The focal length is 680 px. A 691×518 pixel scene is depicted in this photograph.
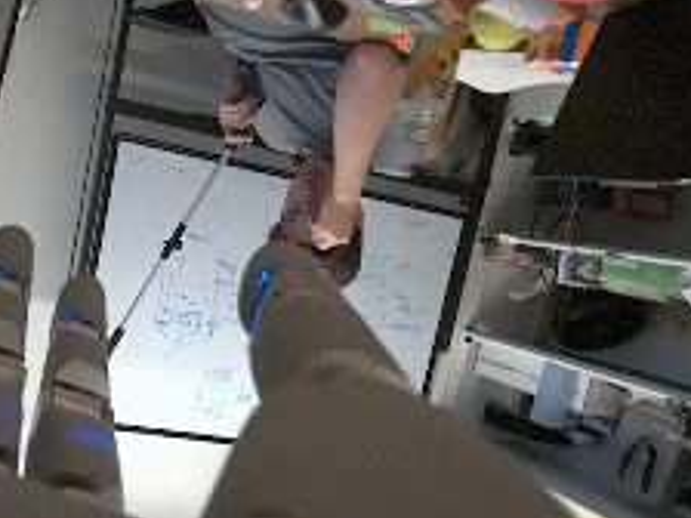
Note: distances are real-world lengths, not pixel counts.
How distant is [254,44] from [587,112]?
0.744m

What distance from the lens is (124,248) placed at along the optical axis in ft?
6.200

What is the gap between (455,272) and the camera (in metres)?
2.487

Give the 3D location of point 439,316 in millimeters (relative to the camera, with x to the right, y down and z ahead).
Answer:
(268, 179, 2484)

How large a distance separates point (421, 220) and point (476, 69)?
111.0cm

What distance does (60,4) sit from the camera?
1.835m

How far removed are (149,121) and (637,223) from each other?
4.882ft

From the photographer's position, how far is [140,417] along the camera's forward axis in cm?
198.7

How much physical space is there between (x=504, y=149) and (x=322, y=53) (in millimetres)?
1143

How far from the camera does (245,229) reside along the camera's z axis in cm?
209.2

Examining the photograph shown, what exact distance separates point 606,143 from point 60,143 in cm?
145.3

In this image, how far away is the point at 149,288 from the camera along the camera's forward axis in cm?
194.9

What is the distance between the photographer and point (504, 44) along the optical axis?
3.387 ft

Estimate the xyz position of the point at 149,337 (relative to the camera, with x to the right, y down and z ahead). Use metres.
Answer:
(-0.571, 0.215, 1.966)

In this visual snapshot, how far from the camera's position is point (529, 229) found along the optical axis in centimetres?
254.1

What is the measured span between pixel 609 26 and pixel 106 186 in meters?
1.251

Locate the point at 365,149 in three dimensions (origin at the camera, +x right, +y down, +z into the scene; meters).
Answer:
(0.019, -0.179, 1.324)

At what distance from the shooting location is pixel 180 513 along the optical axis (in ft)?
7.404
